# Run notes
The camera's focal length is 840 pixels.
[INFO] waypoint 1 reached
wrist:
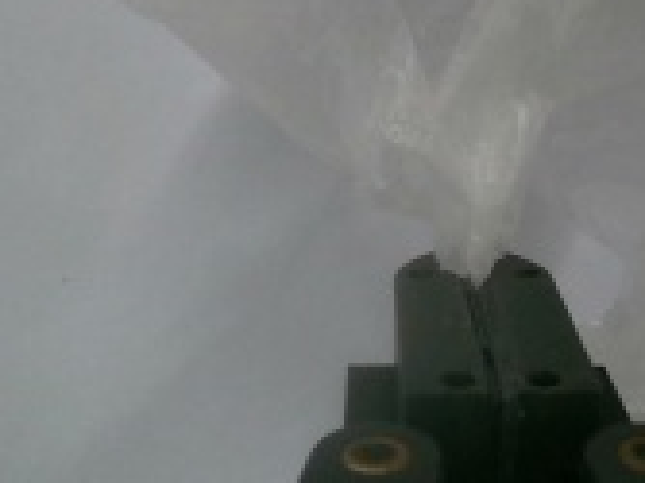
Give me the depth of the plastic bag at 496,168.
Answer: 11.0 cm
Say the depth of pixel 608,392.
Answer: 8.2 cm
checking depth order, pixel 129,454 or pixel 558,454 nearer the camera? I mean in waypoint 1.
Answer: pixel 558,454
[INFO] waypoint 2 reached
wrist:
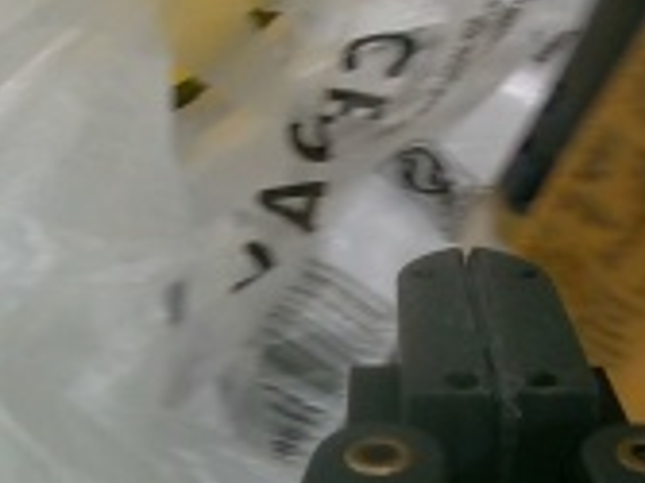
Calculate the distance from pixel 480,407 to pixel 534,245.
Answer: 4.3 cm
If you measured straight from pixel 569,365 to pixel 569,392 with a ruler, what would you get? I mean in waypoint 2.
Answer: 0.5 cm
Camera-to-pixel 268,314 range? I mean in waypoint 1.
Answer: 13.3 cm
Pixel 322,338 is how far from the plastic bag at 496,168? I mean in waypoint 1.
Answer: 4.0 cm
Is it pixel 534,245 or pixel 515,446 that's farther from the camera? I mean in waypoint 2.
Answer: pixel 534,245
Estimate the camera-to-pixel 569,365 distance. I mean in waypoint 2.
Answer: 8.1 cm
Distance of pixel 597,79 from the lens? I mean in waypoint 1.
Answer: 12.1 cm
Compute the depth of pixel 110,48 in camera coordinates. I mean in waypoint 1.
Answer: 15.0 cm
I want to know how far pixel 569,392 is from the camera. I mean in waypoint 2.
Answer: 7.7 cm
